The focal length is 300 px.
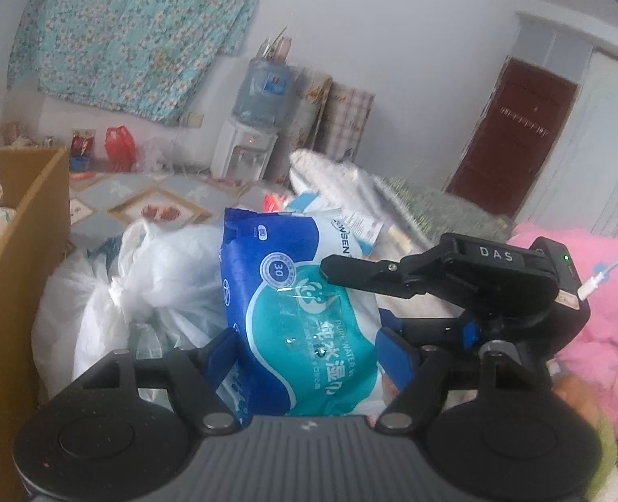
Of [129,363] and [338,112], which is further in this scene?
[338,112]

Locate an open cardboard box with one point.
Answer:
[23, 237]

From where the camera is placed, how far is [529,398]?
0.059 m

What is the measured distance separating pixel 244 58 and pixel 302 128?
22.29 inches

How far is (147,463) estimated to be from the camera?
42mm

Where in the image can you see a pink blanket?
(604, 324)

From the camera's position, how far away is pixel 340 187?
0.537 metres

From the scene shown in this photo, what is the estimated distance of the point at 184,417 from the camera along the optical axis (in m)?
0.063

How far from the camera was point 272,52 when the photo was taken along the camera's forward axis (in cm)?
137.2

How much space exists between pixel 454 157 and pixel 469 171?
0.198 meters

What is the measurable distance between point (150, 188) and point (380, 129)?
1954 millimetres

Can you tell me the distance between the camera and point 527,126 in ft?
6.636

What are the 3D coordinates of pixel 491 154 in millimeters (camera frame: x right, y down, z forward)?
(1697, -917, 2367)

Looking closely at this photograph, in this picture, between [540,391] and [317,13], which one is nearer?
[540,391]

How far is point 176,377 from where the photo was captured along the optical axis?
2.99 inches

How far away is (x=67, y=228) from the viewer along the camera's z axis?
272mm

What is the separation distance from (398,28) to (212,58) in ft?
4.114

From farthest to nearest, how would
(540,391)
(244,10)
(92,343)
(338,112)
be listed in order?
1. (338,112)
2. (244,10)
3. (92,343)
4. (540,391)

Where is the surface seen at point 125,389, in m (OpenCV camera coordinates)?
(-0.050, 0.037, 0.066)
